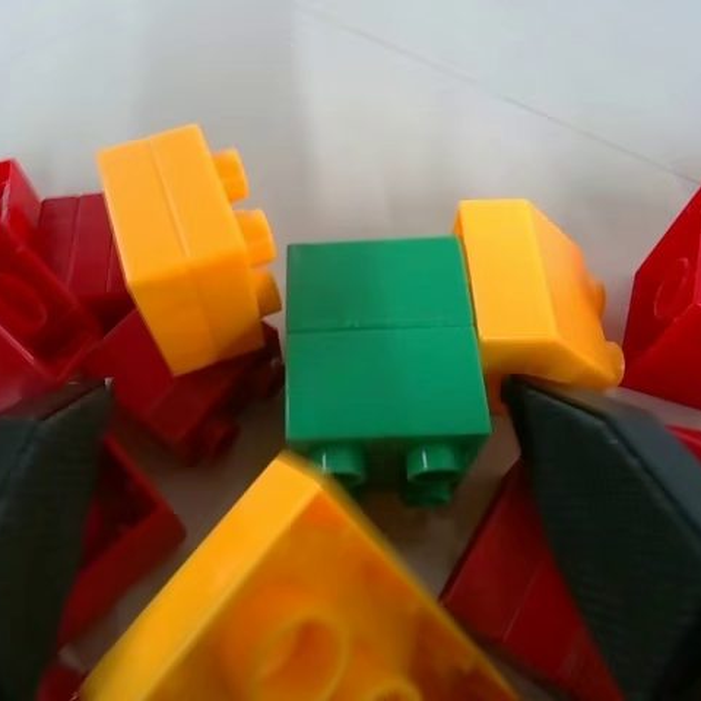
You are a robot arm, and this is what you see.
The true width of the green block near [386, 351] is 1.2 inches.
The photo places the green block near [386, 351] at a depth of 3.7 inches.
